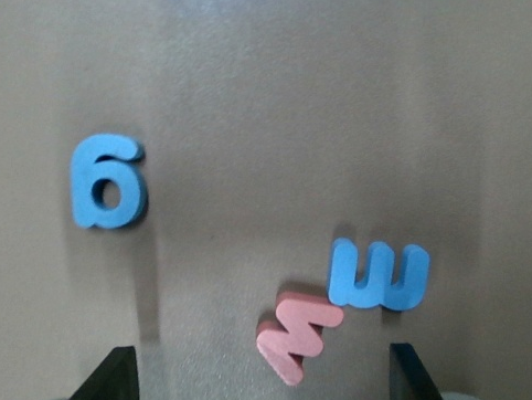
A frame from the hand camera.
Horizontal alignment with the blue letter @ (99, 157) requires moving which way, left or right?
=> left
